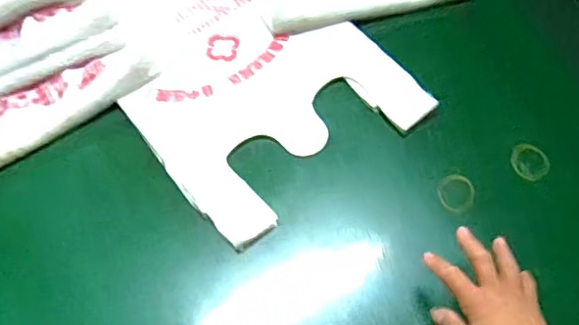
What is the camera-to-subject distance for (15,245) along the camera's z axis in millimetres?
634

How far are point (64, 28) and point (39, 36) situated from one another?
29 mm

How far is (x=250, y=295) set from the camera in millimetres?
592

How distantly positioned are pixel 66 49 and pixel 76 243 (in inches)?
9.44

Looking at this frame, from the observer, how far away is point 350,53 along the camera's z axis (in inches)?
28.02

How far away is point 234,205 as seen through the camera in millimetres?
629

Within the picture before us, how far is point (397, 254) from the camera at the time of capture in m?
0.603

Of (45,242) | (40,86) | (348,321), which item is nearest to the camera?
(348,321)

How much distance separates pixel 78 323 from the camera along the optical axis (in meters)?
0.584

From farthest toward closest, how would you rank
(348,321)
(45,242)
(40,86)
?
1. (40,86)
2. (45,242)
3. (348,321)

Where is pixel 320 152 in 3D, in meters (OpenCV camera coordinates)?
(0.039, -0.011, 0.660)

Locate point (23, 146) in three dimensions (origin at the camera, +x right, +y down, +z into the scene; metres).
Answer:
(-0.299, -0.016, 0.673)

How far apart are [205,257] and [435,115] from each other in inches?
12.26

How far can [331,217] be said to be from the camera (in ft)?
2.061

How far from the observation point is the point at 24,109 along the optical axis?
698 millimetres

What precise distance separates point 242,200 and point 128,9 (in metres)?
0.289

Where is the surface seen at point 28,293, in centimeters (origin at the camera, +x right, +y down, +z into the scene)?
(-26.8, 13.7, 60.1)

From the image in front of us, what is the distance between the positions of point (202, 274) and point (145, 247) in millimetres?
70

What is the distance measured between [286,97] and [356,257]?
21.6cm

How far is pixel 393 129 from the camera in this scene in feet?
2.191

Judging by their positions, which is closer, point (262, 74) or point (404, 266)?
point (404, 266)

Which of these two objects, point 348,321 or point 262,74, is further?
point 262,74

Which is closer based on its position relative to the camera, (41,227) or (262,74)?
(41,227)
